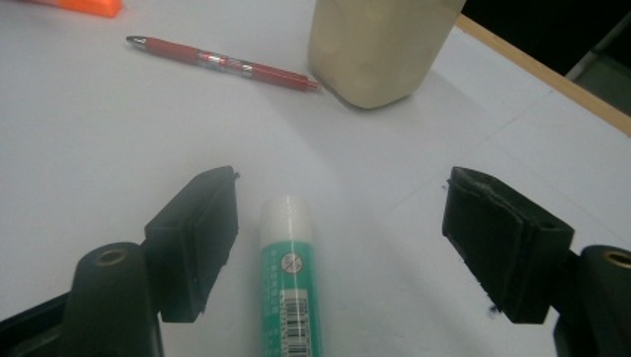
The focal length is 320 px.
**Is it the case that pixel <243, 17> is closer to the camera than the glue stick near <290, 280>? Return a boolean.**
False

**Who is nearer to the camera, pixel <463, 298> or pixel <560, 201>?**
Pixel <463, 298>.

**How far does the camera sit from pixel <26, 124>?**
18.5 cm.

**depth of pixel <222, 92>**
23.4 cm.

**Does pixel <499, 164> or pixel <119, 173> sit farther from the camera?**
Pixel <499, 164>.

